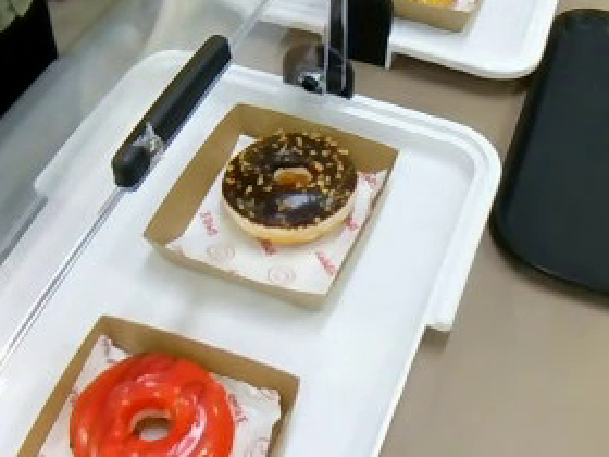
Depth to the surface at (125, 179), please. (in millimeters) It's 318 mm away.
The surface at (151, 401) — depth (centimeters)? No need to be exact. 43 cm.
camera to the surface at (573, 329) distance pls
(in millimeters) Roughly 504 mm from the viewpoint.
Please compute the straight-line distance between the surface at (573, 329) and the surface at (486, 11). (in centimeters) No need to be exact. About 35 cm, straight-line.
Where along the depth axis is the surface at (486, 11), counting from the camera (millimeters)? About 723 mm from the camera.
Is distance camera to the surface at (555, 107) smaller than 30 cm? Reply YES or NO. NO.
